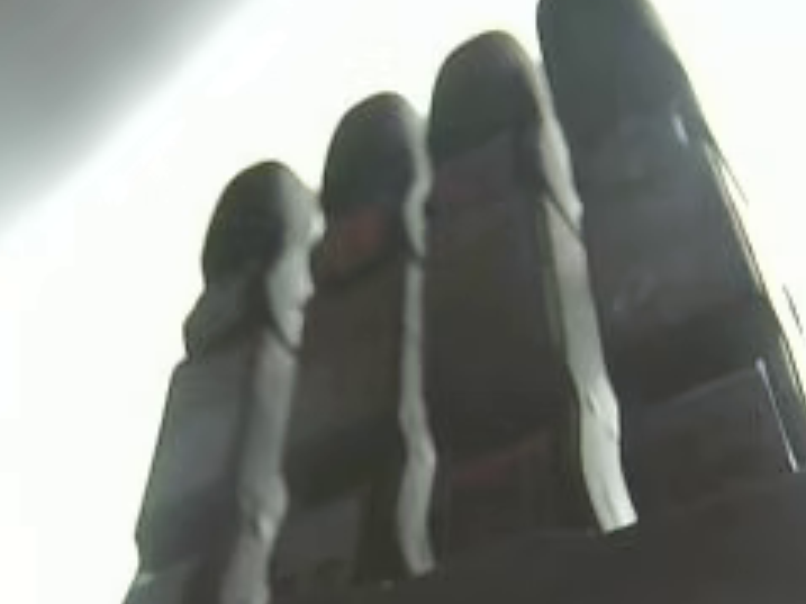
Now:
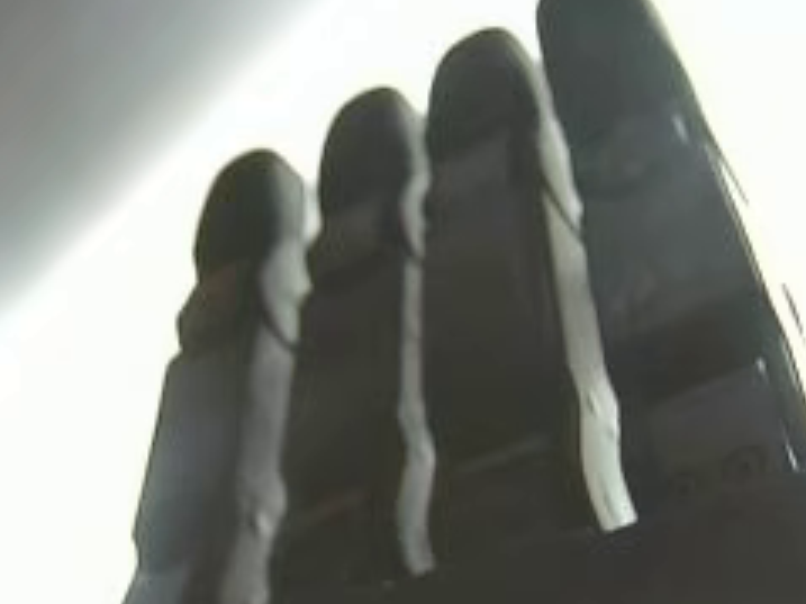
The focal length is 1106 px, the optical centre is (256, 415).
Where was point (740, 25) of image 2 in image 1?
out of view
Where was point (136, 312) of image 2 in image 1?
[197, 189]
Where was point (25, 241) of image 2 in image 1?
[79, 108]
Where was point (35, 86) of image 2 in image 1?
out of view
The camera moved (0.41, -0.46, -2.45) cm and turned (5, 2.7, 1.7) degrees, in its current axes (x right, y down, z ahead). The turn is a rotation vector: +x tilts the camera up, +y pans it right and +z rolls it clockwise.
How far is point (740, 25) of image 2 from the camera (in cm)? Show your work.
In image 1: out of view, so can't triangulate
Estimated depth ~ 30.3 cm
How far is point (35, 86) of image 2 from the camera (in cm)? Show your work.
In image 1: out of view, so can't triangulate
Estimated depth ~ 35.7 cm
